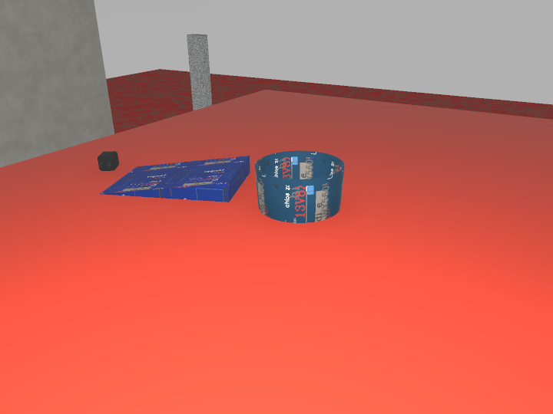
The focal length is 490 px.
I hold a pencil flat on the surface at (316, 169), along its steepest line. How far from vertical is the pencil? ~3 degrees.
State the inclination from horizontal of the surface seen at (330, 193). ~87 degrees.
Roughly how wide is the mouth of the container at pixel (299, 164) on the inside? ~0.12 m.
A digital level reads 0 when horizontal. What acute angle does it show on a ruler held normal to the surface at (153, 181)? ~82 degrees.
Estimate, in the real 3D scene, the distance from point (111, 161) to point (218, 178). ~0.22 m.
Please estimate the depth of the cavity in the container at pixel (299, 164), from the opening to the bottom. ~0.06 m.
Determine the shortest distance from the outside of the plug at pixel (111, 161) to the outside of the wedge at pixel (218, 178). ~0.03 m.
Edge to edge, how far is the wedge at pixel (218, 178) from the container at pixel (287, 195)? ~0.04 m.
